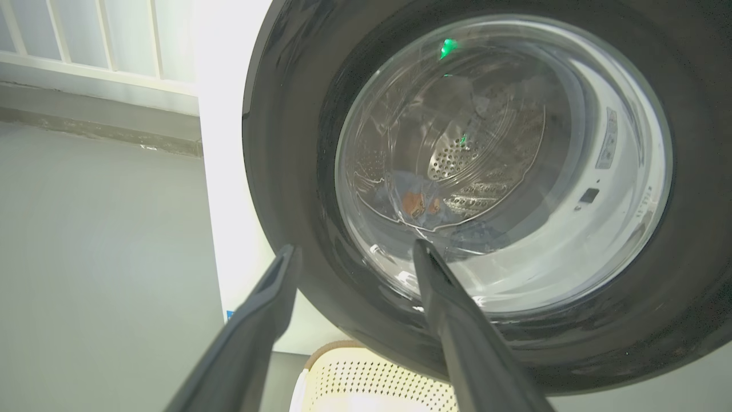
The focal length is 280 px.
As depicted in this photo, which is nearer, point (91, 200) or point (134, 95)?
point (91, 200)

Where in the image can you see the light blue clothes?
(415, 201)

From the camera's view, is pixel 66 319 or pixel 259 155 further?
pixel 66 319

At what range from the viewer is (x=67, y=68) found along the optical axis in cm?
88.3

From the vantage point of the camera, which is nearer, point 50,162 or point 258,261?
point 258,261

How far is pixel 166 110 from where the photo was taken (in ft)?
3.423

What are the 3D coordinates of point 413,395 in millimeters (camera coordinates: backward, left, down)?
(-502, -93, 354)

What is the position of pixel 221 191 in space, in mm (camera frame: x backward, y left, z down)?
(-342, 172, -10)

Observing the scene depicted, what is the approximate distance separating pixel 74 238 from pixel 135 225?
121mm

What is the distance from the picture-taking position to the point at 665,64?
21.7 cm

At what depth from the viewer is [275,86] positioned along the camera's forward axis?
246mm

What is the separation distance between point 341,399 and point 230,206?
392mm

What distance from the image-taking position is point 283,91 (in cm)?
24.7

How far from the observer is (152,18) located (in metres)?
0.822

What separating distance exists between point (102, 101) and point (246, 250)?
1118 millimetres

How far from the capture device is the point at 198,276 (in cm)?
62.6

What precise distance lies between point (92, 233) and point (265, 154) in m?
0.671

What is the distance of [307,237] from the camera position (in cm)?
32.1
